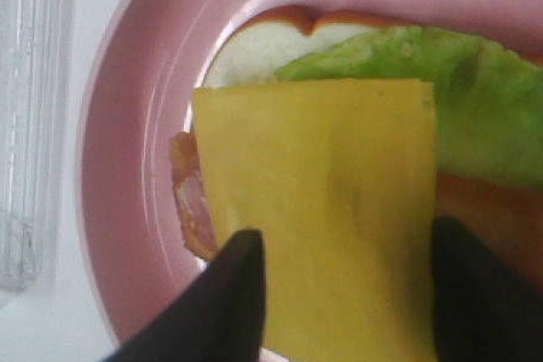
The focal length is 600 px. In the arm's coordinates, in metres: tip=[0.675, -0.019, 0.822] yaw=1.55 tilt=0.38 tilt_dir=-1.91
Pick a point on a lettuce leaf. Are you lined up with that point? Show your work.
Lettuce leaf: at (519, 127)
Spot straight below the gripper: (414, 159)
Gap right in the image ≈ 0.031 m
Gap up in the image ≈ 0.019 m
Image right, in the arm's axes = (cos(yaw), sin(yaw)) = (cos(1.55), sin(1.55)) = (0.021, 1.000)
Image up, in the arm's axes = (-sin(yaw), cos(yaw)) = (-1.000, 0.021)
Move = gap right · image right + gap up · image up = 0.031 · (0.021, 1.000) + 0.019 · (-1.000, 0.021) = (-0.018, 0.031) m
Target = tip + move = (0.675, -0.019) + (-0.018, 0.031) = (0.657, 0.012) m
Length of the move = √((-0.018)² + 0.031²) = 0.036 m
Lined up (within 0.02 m)? 0.036 ≥ 0.02, so no
